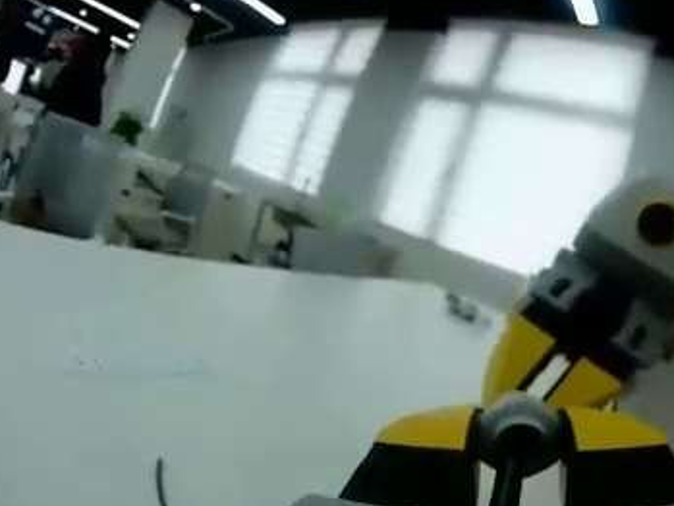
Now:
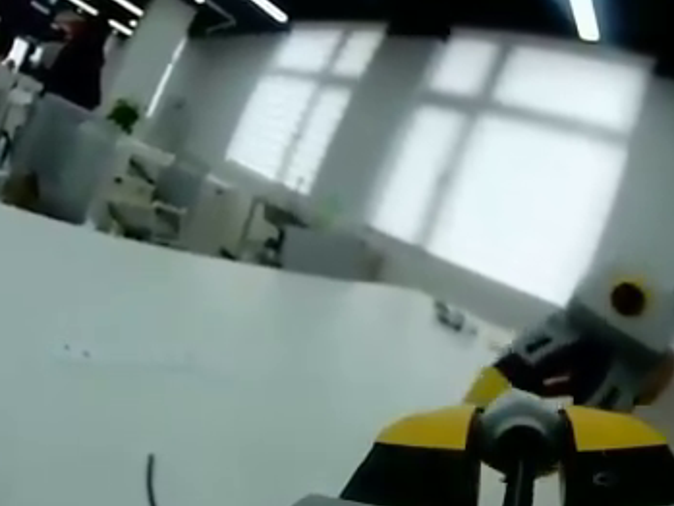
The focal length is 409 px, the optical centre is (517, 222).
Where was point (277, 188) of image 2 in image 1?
[284, 190]
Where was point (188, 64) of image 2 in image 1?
[188, 73]
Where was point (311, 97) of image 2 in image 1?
[314, 97]
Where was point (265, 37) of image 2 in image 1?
[264, 41]
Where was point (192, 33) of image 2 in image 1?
[190, 42]
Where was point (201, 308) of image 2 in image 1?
[210, 311]
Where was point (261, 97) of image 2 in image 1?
[263, 101]
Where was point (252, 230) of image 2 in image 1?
[261, 233]
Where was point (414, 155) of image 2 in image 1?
[419, 149]
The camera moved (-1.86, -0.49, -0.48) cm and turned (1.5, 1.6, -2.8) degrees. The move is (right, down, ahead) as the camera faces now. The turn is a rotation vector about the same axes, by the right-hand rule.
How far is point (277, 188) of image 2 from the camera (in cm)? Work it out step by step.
In image 1: (284, 190)
Lens distortion: too large to triangulate
Depth by eye ≈ 309.5 cm
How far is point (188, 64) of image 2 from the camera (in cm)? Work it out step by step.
In image 1: (188, 73)
Lens distortion: too large to triangulate
Depth by eye ≈ 413.0 cm
